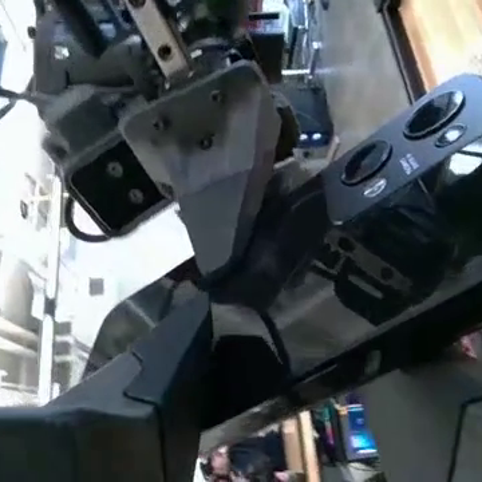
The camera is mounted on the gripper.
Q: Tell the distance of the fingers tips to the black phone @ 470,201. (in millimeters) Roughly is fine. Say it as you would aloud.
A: fifty millimetres
